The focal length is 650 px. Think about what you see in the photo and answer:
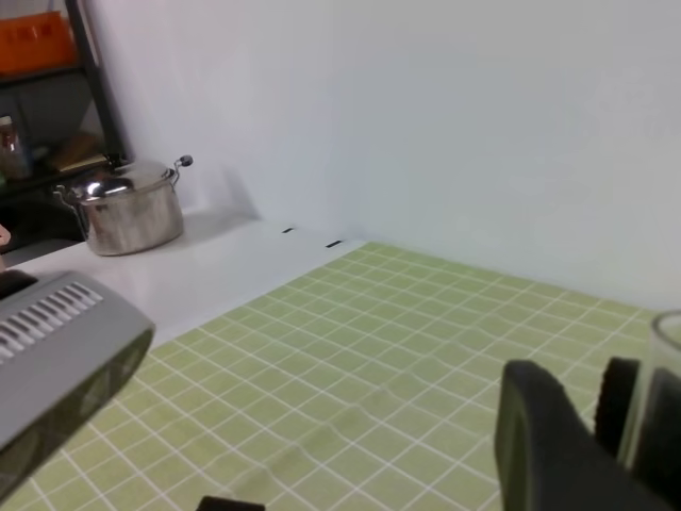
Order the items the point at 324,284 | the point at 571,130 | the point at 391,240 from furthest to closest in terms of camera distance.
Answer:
1. the point at 391,240
2. the point at 324,284
3. the point at 571,130

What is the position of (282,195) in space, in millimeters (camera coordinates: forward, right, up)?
(1211, -87, 147)

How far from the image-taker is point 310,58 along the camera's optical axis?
3.332 ft

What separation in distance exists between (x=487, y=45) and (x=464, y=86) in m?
0.062

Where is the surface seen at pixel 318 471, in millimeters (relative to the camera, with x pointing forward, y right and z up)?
(576, -9, -175)

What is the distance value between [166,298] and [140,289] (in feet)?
0.240

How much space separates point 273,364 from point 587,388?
13.36 inches

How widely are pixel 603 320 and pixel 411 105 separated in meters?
0.385

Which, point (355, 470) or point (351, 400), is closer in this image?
point (355, 470)

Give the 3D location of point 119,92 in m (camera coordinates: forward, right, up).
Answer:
(1.540, -0.494, 0.429)

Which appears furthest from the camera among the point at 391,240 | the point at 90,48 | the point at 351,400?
the point at 90,48

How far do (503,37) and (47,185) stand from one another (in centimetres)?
135.1

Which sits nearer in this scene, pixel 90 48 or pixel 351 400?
pixel 351 400

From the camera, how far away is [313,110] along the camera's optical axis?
105.7 centimetres

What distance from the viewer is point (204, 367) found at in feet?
2.534

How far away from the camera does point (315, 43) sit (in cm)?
99.5

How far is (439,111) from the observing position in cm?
87.1

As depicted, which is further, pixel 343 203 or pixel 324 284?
pixel 343 203

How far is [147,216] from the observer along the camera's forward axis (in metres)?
1.205

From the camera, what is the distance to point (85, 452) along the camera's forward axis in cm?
65.0

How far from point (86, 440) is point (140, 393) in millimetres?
85

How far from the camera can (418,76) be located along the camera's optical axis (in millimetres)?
875

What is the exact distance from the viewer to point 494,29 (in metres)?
0.766
